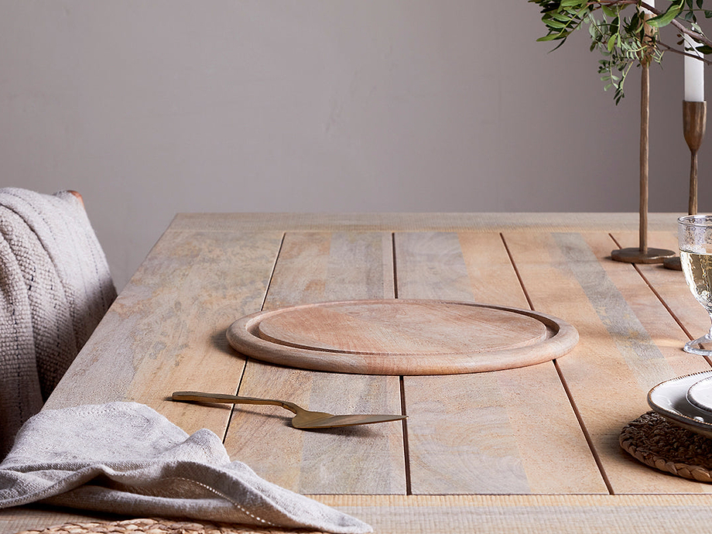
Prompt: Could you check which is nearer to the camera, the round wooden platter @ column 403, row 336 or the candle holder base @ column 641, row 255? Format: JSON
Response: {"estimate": "round wooden platter"}

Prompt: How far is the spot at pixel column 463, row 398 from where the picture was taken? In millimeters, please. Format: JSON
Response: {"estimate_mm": 1549}

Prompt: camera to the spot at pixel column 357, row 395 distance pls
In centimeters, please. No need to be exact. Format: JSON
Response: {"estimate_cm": 156}

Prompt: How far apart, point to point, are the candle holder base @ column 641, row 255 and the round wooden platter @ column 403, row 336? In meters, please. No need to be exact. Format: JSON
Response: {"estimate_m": 0.54}

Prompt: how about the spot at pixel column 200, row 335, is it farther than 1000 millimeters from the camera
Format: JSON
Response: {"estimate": true}

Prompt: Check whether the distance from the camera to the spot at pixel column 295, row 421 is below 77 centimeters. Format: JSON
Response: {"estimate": false}

